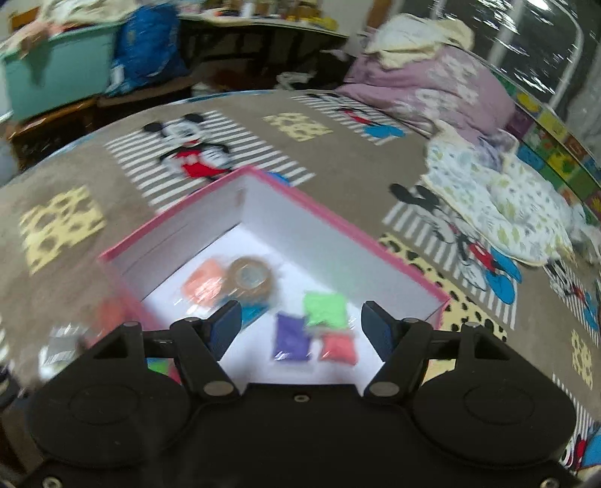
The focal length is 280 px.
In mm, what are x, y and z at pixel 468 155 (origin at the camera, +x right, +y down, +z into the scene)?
(565, -297, 792)

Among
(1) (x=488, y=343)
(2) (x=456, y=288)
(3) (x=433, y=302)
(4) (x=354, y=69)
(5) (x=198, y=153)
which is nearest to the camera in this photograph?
(1) (x=488, y=343)

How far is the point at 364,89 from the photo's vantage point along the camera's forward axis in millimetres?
972

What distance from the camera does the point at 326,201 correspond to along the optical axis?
495 mm

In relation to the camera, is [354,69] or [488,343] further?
[354,69]

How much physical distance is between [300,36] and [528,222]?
5.876 ft

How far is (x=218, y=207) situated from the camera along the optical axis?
0.324m

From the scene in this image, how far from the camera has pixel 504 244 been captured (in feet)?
1.795

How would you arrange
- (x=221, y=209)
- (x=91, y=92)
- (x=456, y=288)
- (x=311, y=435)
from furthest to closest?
(x=91, y=92)
(x=456, y=288)
(x=221, y=209)
(x=311, y=435)

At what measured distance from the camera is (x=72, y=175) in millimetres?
369

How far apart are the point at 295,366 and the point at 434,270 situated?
0.991 ft

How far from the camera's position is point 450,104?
852 mm

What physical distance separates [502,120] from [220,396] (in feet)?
4.648

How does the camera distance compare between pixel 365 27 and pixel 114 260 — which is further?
pixel 365 27

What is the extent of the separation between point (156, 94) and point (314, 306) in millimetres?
1092

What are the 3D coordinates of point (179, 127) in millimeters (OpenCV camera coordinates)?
(-272, -257, 541)

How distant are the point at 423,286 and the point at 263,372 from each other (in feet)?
0.627

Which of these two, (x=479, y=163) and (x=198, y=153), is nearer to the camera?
(x=198, y=153)

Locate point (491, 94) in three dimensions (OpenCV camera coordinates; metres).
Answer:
(0.807, -0.634, 0.863)

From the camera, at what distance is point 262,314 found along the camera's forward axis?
31.3 cm

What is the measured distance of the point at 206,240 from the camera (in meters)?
0.344

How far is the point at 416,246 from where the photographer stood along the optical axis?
1.553 ft

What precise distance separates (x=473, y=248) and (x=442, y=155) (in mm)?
375
